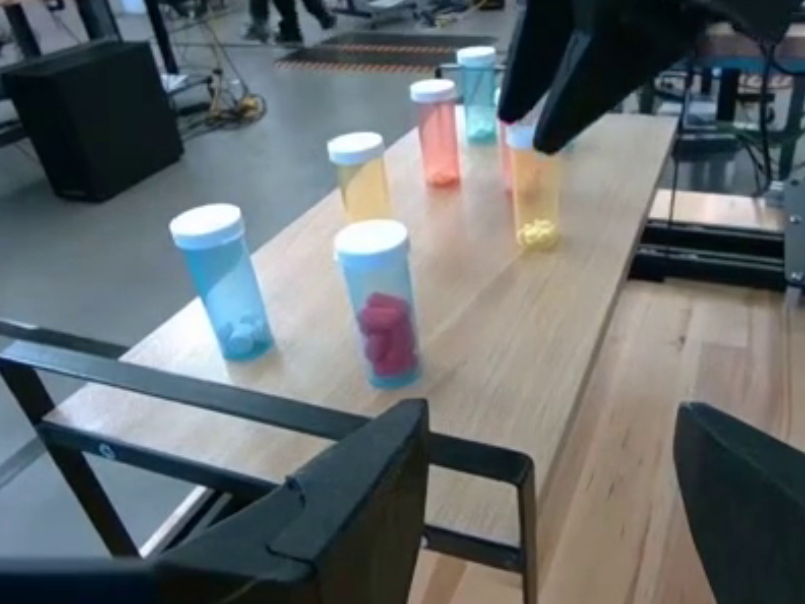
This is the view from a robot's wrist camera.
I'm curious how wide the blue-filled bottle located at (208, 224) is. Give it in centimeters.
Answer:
~2.3 cm.
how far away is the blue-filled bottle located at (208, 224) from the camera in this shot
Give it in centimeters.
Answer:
~24.6 cm.
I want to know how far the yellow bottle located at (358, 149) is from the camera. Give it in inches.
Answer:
~12.1 in.
